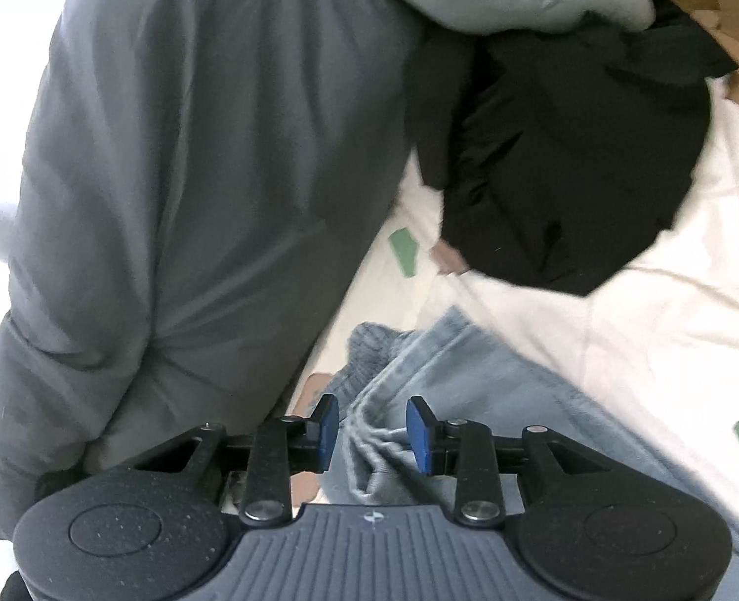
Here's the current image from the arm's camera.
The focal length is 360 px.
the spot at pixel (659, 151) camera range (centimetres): 20
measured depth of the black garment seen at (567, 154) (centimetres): 24
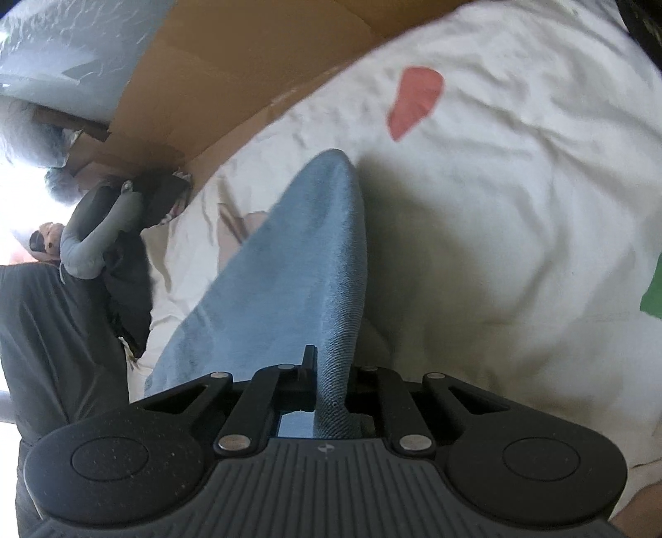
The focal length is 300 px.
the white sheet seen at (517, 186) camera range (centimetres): 17
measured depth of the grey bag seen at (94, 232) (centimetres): 53
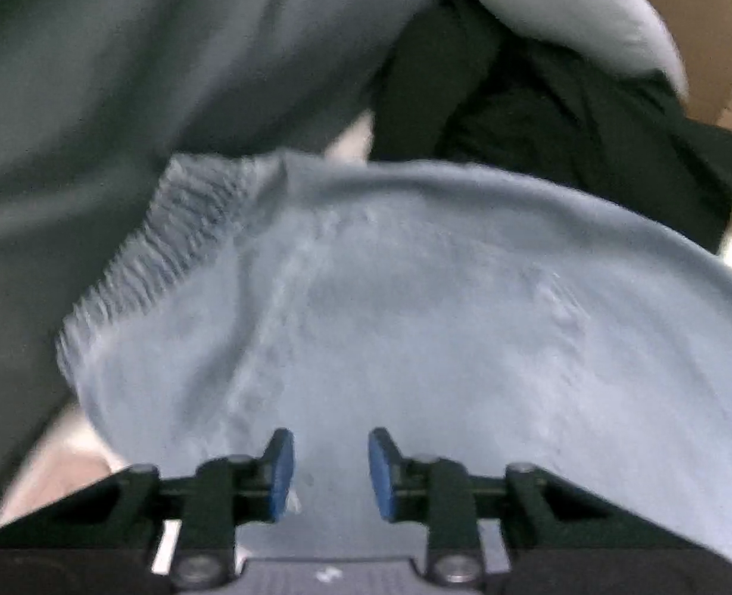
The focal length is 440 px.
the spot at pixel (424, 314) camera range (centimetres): 22
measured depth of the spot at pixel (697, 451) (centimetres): 19
